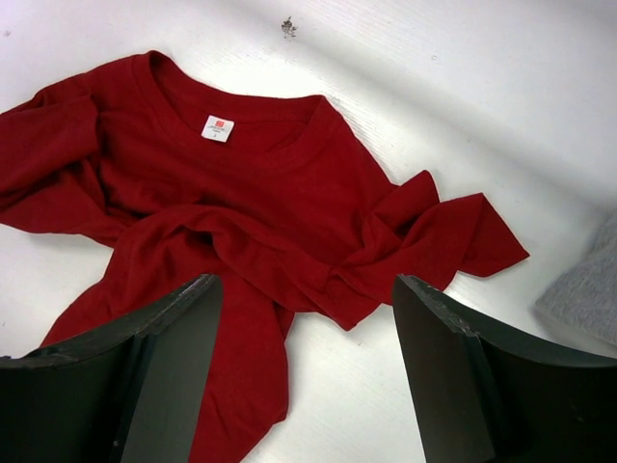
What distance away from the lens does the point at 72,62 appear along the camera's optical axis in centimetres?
38.5

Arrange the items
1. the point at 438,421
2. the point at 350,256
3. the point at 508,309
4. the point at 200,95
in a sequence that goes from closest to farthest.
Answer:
the point at 438,421
the point at 350,256
the point at 508,309
the point at 200,95

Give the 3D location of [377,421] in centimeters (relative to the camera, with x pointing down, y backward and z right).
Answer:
(16.9, -33.4, 6.4)

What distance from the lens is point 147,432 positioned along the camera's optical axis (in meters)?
0.084

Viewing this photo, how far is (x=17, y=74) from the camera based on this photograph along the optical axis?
0.389m

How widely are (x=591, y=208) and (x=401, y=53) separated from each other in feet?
0.719

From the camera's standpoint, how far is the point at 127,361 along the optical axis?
0.248 feet

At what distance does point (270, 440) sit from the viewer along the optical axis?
341 mm

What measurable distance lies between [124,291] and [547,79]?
0.420m

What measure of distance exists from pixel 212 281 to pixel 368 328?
23.1 centimetres

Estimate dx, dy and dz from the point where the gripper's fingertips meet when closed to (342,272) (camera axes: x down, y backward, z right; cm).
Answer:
(1.2, -14.5, 2.9)

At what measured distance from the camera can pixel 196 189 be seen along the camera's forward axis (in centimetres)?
33.8

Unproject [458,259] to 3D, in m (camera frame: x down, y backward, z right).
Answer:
(0.025, -0.318, 0.129)

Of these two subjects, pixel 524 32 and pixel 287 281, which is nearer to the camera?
pixel 287 281

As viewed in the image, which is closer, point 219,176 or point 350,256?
point 350,256

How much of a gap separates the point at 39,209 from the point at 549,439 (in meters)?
0.397

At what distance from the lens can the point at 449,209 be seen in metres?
0.319

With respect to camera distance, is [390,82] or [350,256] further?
[390,82]

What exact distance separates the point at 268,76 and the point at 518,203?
25.8cm

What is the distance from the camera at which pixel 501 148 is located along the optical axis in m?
0.340

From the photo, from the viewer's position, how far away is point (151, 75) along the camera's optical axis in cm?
35.6

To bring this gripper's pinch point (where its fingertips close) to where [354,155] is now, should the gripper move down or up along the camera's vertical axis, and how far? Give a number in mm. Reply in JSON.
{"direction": "up", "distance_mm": 86}

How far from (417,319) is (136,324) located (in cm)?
7.9

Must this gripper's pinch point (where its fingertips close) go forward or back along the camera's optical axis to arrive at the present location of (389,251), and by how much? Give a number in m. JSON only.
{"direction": "forward", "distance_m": 0.153}

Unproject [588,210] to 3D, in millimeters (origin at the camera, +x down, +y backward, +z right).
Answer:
(-17, -329, 249)

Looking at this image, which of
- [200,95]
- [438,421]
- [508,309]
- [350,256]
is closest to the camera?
[438,421]

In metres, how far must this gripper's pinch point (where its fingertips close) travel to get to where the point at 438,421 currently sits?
0.068
